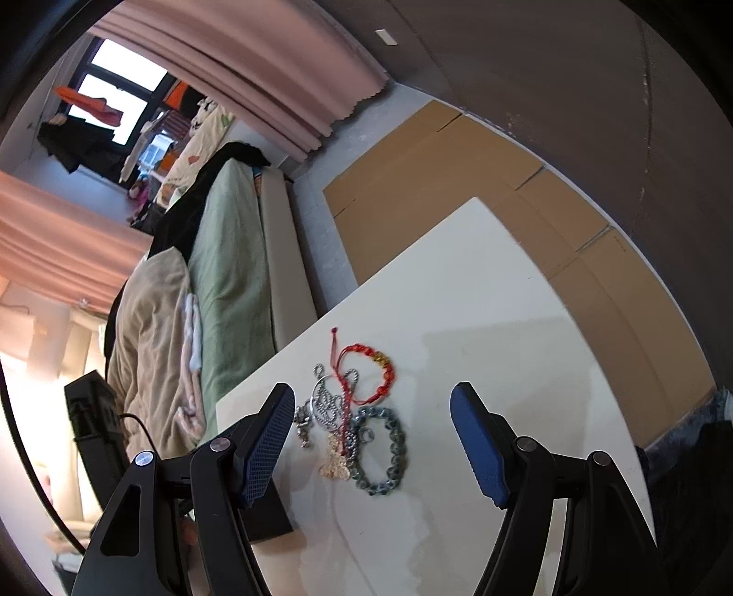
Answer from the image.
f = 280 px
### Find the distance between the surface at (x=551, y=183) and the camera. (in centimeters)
roughly 57.0 cm

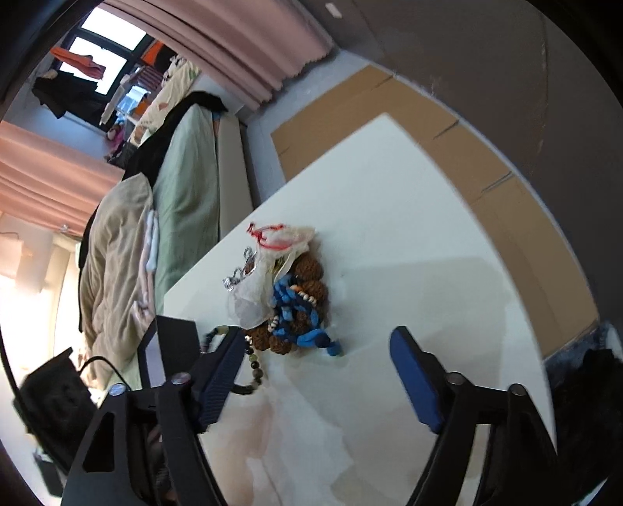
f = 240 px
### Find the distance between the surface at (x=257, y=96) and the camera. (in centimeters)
roughly 118.3 cm

